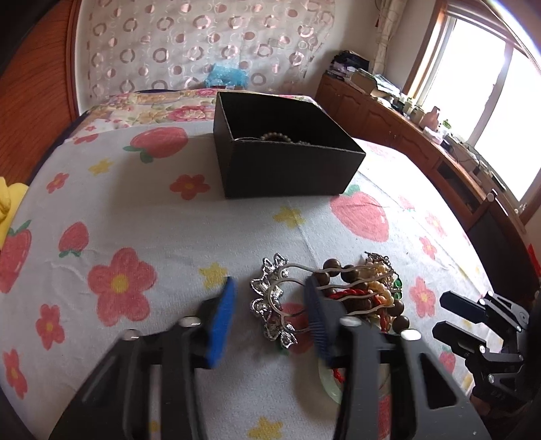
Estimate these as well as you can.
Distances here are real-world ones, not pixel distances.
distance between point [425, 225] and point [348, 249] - 16.5cm
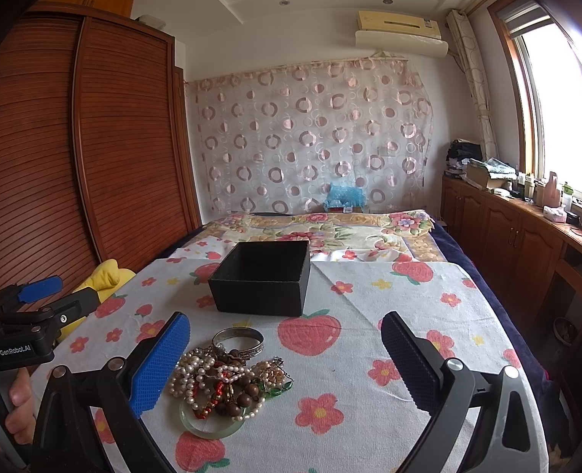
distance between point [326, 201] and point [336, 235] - 94.7cm
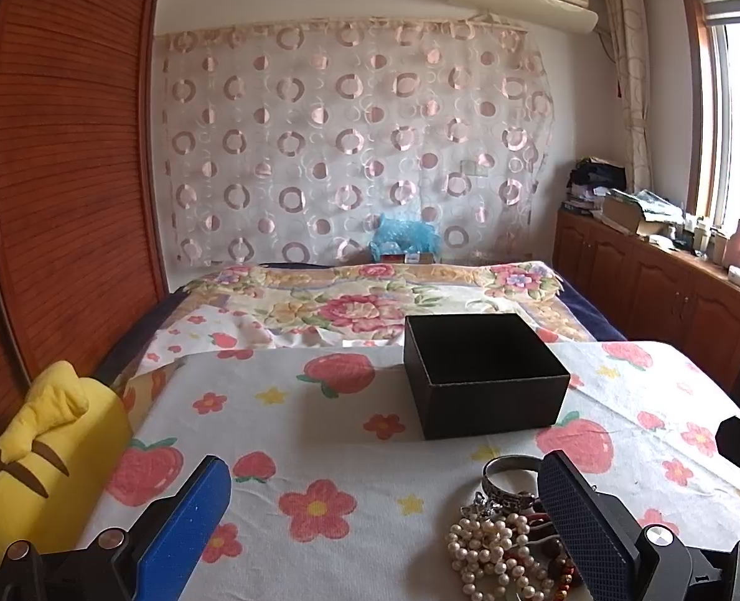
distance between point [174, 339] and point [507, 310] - 102.1cm
